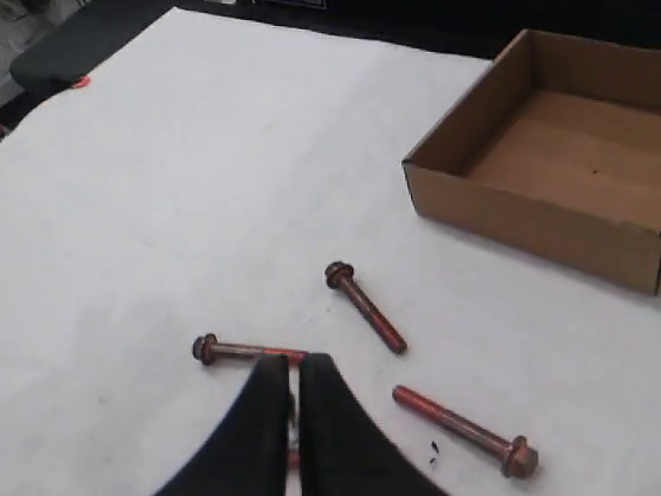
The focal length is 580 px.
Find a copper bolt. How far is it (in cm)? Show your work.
Location: (205, 350)
Endpoints: (192, 349), (286, 348)
Apparent size = √((286 − 192)² + (349 − 348)²) = 94 px
Real size ≈ 5.4 cm
Depth = focal length × real size / apparent size = 580 × 5.4 / 94 = 33.3 cm
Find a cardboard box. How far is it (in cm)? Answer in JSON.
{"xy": [541, 163], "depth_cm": 34.7}
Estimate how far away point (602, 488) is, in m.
0.232
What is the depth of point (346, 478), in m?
0.071
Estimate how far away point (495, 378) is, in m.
0.275
